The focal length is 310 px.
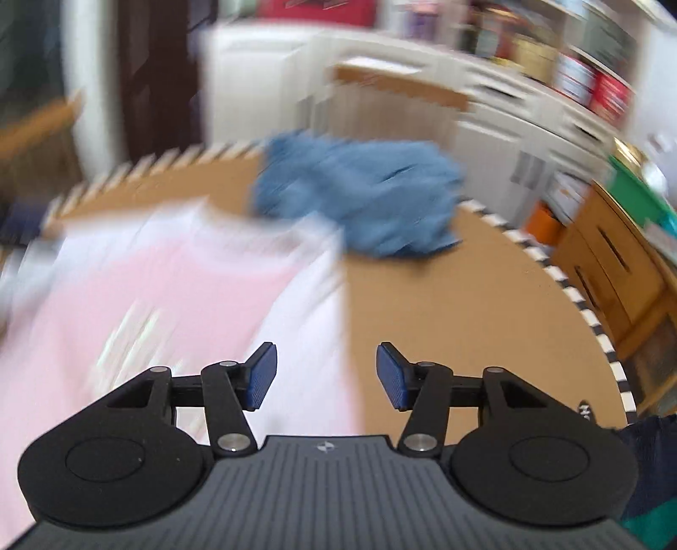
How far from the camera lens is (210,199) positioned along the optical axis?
427 millimetres

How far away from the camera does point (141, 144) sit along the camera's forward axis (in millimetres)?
1690

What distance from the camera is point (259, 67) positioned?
3.122 feet

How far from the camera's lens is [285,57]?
91.8cm

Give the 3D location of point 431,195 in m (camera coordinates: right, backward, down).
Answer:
(0.129, -0.369, -0.102)

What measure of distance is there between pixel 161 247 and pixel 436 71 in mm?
1036

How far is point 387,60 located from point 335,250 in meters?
0.900

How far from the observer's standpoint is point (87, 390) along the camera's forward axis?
0.685 ft

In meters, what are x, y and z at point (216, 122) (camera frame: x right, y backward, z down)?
(-0.451, -1.117, -0.628)

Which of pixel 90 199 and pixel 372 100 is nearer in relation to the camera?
pixel 90 199

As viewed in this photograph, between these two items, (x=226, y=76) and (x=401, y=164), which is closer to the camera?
(x=401, y=164)

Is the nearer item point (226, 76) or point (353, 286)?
point (353, 286)

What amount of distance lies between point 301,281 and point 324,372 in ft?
0.346

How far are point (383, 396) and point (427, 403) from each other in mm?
199

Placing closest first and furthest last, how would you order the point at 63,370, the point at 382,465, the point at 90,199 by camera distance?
1. the point at 382,465
2. the point at 63,370
3. the point at 90,199

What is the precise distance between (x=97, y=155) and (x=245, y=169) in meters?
1.918

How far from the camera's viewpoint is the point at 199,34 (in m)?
1.212

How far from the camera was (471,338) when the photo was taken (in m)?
0.311

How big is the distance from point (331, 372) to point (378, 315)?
8.6cm

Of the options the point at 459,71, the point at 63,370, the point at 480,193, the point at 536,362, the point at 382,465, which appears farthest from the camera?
the point at 480,193

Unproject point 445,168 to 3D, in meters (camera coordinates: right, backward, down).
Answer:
(0.197, -0.479, -0.182)

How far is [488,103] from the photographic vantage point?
906mm

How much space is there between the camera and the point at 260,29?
84.8 cm
